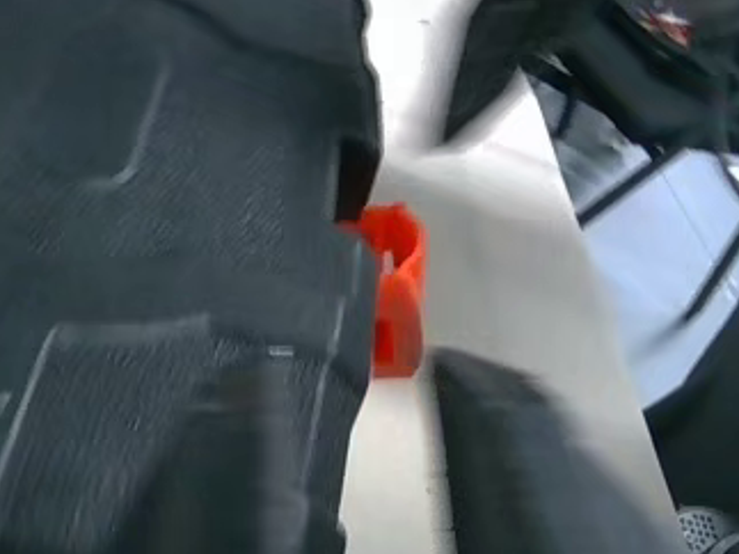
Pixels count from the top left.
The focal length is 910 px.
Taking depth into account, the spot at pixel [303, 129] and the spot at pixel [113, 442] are ten centimetres apart.
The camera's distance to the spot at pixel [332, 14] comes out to twenty-five centimetres.
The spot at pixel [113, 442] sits thirteen centimetres from the camera.
